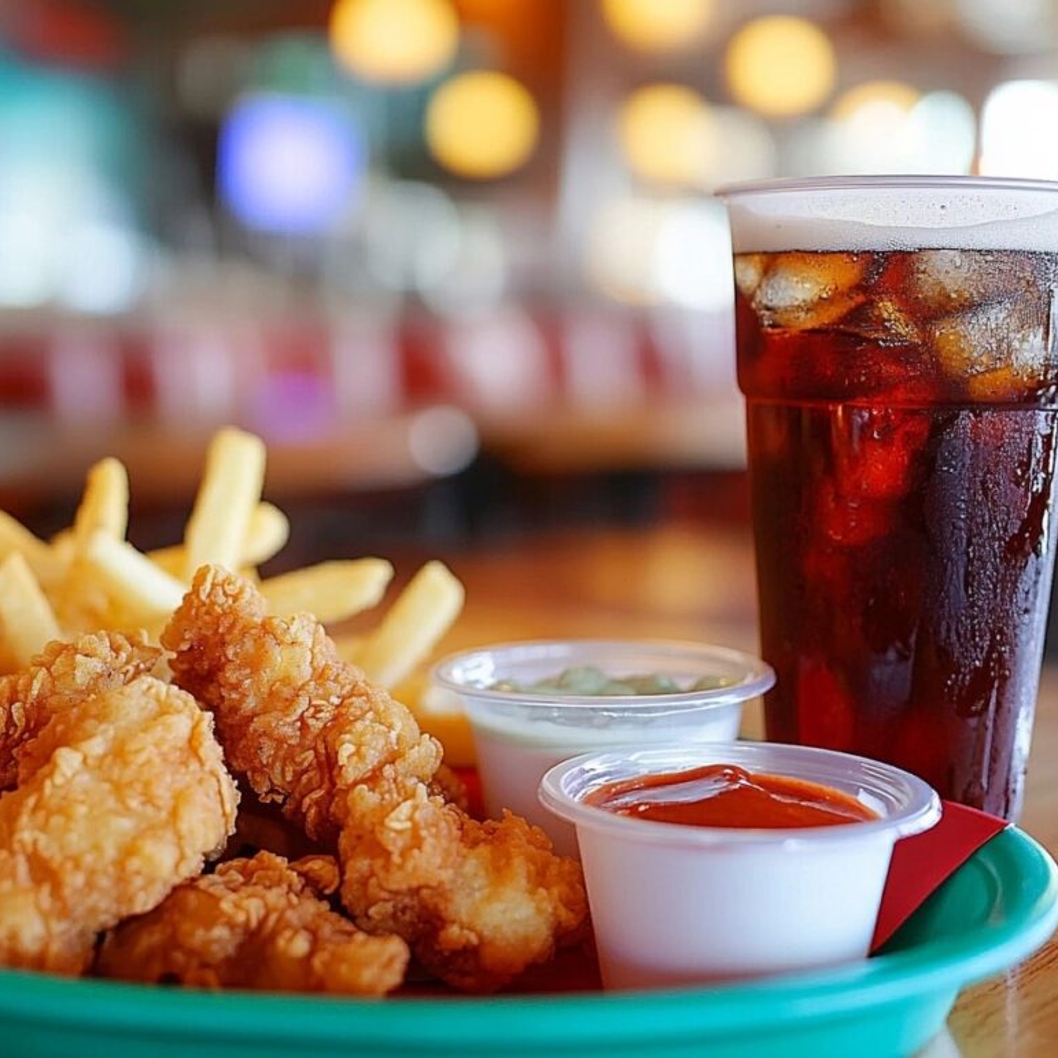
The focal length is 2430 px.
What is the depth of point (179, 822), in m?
0.408
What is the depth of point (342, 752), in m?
0.442
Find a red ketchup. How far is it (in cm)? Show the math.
Location: (730, 799)
Edges: (586, 796), (876, 815)
Size in the image = √((876 - 586)² + (815 - 796)²) = 291 px
Real size ≈ 5.2 cm
Distance = focal length · real size / size in the image = 2430 · 5.2 / 291 = 43.4 cm
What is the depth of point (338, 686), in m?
0.457
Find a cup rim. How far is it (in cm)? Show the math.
Location: (789, 762)
Edges: (538, 789), (937, 799)
Size in the image = √((937 - 538)² + (799 - 789)²) = 399 px
Real size ≈ 7.1 cm
Distance = focal length · real size / size in the image = 2430 · 7.1 / 399 = 43.2 cm
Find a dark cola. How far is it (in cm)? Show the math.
Location: (911, 497)
Edges: (907, 253), (915, 771)
Size in the image = √((915 - 907)² + (771 - 253)²) = 518 px
Real size ≈ 10.8 cm
Distance = focal length · real size / size in the image = 2430 · 10.8 / 518 = 50.7 cm
